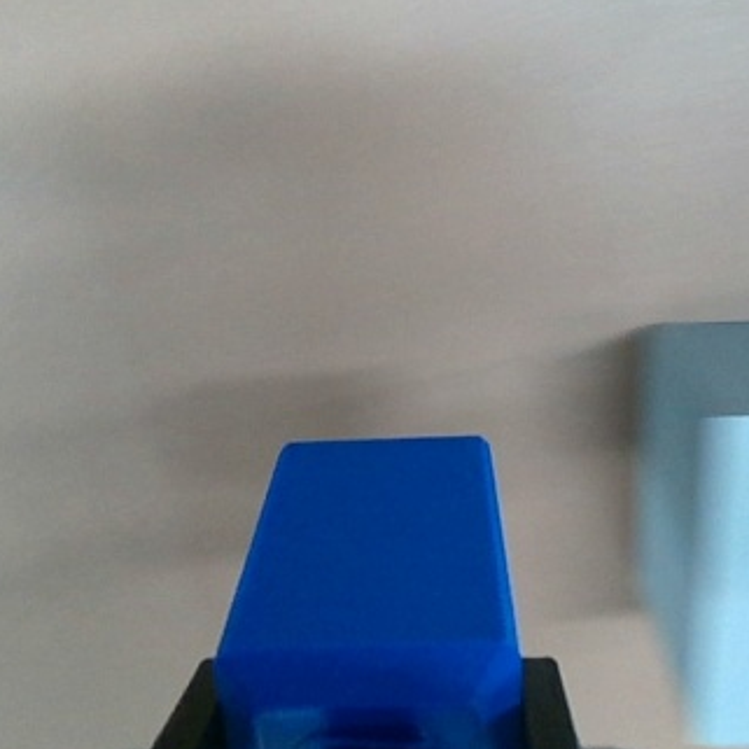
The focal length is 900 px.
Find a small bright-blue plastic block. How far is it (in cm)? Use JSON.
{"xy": [367, 670], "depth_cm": 12.6}
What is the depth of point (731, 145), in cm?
25.6
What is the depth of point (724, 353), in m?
0.24
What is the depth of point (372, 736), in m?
0.13
